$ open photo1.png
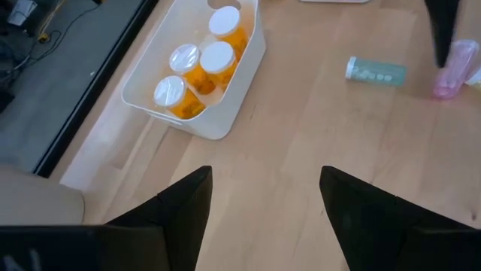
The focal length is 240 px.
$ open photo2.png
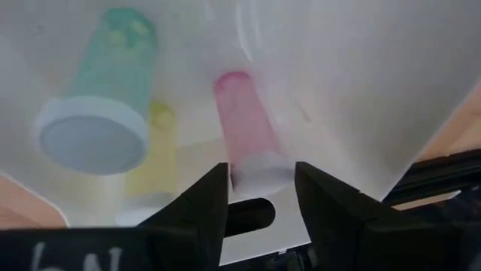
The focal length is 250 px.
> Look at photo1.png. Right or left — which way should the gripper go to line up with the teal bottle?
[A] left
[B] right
[B]
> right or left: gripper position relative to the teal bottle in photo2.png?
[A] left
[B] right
[B]
